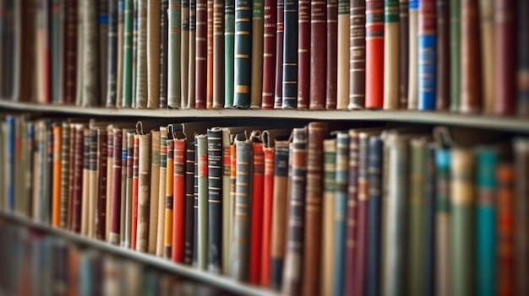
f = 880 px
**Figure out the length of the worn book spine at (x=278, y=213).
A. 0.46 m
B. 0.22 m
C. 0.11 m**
B

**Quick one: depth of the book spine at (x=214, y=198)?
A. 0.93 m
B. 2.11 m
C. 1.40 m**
C

